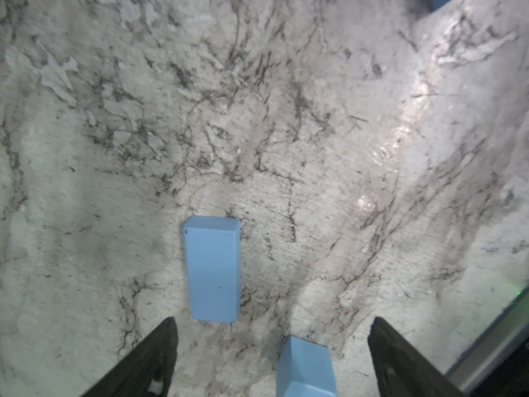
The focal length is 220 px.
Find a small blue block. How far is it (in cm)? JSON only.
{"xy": [213, 235], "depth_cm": 11.7}
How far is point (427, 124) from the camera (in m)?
0.11
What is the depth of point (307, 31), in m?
0.10
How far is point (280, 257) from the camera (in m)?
0.14
